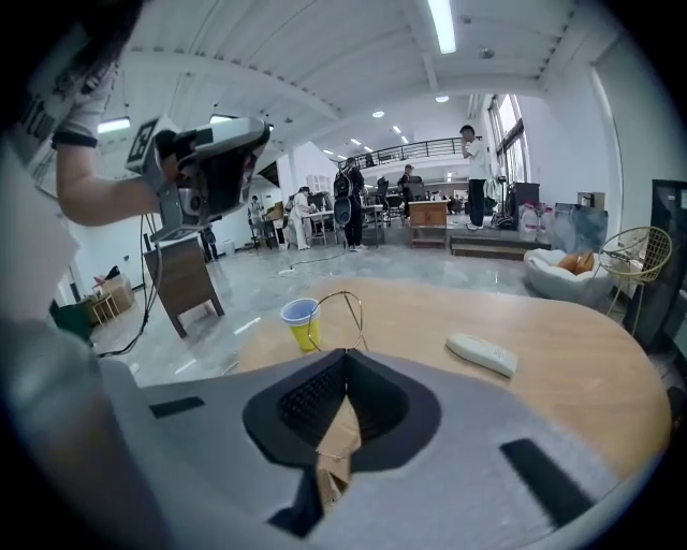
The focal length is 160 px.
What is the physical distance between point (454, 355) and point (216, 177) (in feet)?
1.44

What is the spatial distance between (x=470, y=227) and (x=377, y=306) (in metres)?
2.91

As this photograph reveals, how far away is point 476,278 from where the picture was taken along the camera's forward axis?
140.0cm

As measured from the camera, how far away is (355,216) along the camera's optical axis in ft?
8.87

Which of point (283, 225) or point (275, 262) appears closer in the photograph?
point (275, 262)

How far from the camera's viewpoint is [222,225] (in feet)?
15.57

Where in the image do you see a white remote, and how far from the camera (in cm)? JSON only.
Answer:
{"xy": [481, 355], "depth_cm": 19.3}

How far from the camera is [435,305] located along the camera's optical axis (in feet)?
1.23

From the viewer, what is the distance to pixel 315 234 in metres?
4.24

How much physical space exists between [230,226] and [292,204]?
10.310ft

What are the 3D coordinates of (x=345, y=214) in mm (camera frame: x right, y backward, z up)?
(-4, -2557, 909)

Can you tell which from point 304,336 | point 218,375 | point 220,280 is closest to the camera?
point 304,336

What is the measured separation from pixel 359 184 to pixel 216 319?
106.56 inches

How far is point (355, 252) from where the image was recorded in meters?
2.88

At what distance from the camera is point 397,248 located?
9.180 feet

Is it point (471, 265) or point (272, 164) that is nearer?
point (471, 265)

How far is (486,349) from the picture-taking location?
0.20 m

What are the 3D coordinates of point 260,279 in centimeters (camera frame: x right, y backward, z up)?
(-121.4, -215.2, -14.1)

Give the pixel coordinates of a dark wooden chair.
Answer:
(184,281)
